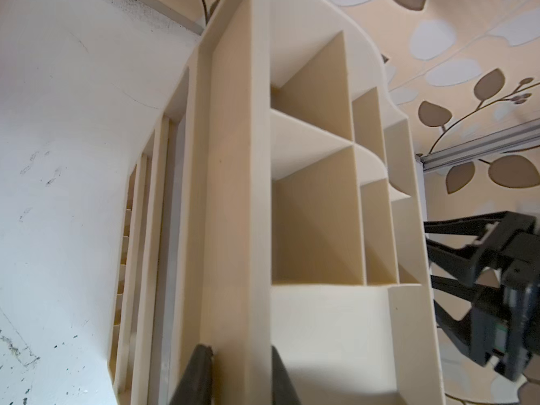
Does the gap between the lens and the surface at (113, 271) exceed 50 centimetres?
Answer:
No
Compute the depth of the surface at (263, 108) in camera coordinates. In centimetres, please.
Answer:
9.0 centimetres, roughly.
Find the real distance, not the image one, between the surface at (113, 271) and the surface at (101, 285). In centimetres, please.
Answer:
It's about 1.8 centimetres.
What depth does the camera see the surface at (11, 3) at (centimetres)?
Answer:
It's about 27.2 centimetres away.
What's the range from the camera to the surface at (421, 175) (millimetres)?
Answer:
Approximately 818 millimetres.
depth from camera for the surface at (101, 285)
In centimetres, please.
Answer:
27.7 centimetres, roughly.
